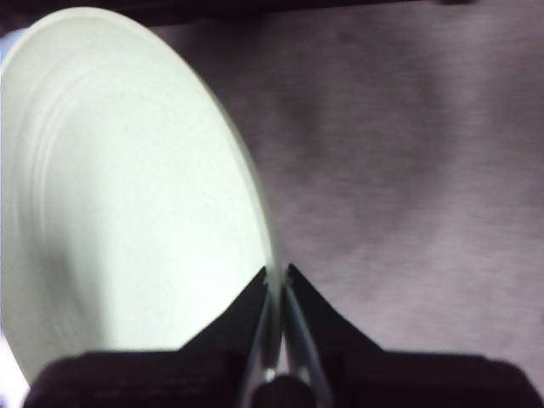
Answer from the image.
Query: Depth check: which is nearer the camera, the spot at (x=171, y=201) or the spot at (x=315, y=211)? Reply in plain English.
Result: The spot at (x=171, y=201) and the spot at (x=315, y=211) differ in depth, and the closer of them is the spot at (x=171, y=201).
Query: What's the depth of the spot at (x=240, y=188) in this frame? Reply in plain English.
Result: The range from the camera to the spot at (x=240, y=188) is 0.146m.
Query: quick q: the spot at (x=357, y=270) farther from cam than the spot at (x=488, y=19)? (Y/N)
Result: Y
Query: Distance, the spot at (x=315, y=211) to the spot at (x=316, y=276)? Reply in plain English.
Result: distance from the spot at (x=315, y=211) to the spot at (x=316, y=276) is roughly 0.041m
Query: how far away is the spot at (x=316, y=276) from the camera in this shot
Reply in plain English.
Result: By my estimate, the spot at (x=316, y=276) is 0.236m from the camera.
